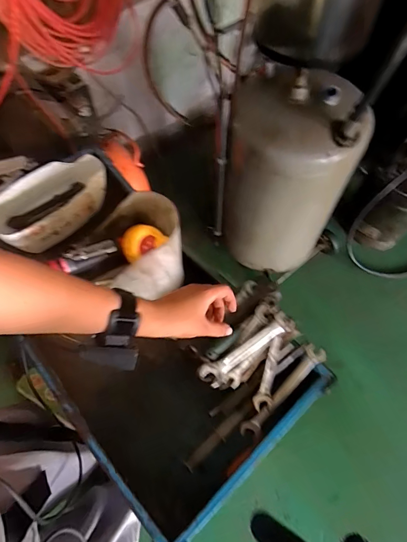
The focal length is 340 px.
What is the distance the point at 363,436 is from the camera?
4.153 feet

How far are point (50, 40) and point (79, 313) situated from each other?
98.2 centimetres

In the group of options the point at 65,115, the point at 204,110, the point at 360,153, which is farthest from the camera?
the point at 204,110

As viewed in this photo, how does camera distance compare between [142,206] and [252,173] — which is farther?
[252,173]

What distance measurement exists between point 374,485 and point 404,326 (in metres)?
0.58

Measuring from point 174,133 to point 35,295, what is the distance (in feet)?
4.70

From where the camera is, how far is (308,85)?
0.84m

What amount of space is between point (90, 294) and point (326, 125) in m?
0.71

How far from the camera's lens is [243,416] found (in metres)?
0.57

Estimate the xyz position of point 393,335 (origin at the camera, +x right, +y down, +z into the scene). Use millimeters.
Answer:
(747, 256, 1355)

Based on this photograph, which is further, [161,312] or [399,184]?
[399,184]

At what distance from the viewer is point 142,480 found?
1.834 ft

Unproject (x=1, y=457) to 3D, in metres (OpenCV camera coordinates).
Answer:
(-0.235, 0.218, 0.401)

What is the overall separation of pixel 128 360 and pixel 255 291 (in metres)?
0.27

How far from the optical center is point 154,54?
1.35 metres

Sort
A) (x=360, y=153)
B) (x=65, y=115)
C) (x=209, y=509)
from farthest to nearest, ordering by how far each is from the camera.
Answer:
(x=65, y=115), (x=360, y=153), (x=209, y=509)

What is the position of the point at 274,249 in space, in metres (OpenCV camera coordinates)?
(0.242, -0.073, 1.179)

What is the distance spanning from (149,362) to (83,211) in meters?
0.34

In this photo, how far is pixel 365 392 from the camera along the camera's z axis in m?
1.32

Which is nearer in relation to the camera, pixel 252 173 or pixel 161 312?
pixel 161 312

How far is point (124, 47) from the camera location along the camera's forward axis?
1207 millimetres

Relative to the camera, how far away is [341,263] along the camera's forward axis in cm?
147.3

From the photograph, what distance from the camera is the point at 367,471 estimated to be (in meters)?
1.21
